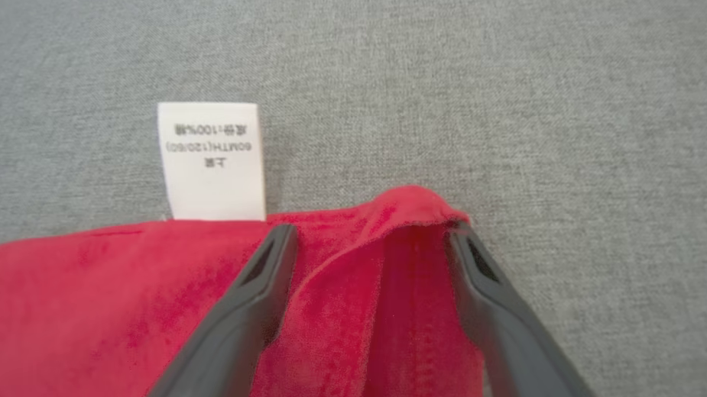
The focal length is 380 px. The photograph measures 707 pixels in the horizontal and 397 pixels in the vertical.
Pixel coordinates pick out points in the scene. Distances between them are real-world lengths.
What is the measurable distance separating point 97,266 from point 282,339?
67 mm

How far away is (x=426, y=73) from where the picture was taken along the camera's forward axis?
131 millimetres

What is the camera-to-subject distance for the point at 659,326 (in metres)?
0.084

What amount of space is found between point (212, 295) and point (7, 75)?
0.515ft

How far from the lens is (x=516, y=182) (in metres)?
0.107

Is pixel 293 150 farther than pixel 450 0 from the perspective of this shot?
No

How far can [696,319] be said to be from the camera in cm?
8.3

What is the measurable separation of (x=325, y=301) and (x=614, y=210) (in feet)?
0.275

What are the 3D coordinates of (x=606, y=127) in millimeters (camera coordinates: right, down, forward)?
(77, -22, 109)

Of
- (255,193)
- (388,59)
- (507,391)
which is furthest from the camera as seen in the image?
(388,59)

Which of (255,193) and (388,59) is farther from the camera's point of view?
(388,59)

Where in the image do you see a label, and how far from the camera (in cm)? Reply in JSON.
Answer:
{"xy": [211, 162], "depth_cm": 10.8}

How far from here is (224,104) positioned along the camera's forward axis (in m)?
0.103

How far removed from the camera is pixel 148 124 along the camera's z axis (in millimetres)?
143

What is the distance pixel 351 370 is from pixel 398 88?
0.091 meters

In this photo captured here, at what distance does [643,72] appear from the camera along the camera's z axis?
116mm

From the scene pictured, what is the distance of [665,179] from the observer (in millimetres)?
99

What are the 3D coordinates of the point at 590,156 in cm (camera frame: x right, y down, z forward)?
(7.0, -1.3, 10.6)
